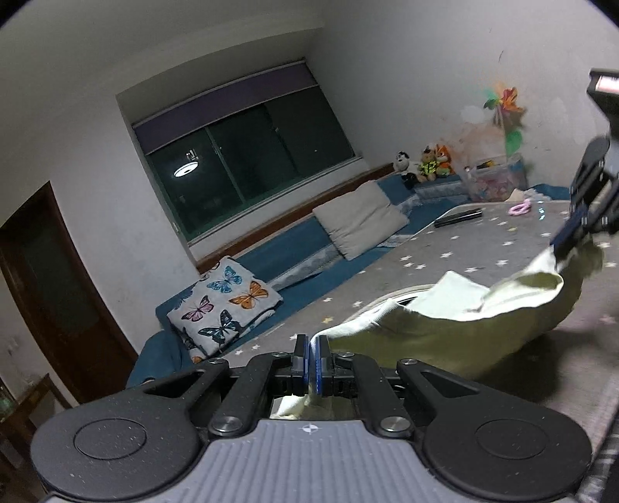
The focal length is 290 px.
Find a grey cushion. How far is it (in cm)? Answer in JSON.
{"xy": [359, 218], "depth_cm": 211.7}
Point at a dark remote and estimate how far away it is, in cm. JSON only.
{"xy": [458, 217], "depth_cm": 78.9}
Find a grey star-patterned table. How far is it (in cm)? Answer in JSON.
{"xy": [483, 247], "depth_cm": 57.6}
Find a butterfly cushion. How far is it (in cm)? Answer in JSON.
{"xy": [228, 305], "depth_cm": 171.2}
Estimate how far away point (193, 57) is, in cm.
178.3
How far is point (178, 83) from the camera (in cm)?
205.9
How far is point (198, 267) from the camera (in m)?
2.23
